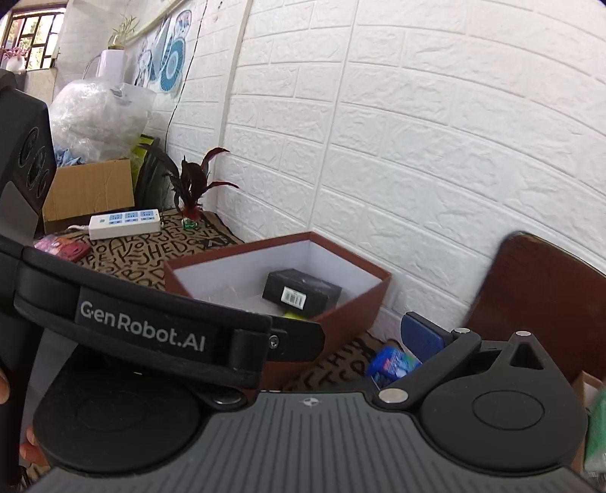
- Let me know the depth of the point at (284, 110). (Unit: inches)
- About 20.5 in.
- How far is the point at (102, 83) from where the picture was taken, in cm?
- It's 62.7 cm away.
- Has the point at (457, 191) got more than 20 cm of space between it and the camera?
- yes
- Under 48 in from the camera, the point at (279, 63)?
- yes
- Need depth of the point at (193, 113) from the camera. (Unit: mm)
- About 746 mm.
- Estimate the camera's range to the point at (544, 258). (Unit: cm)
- Roughly 27.2 cm.
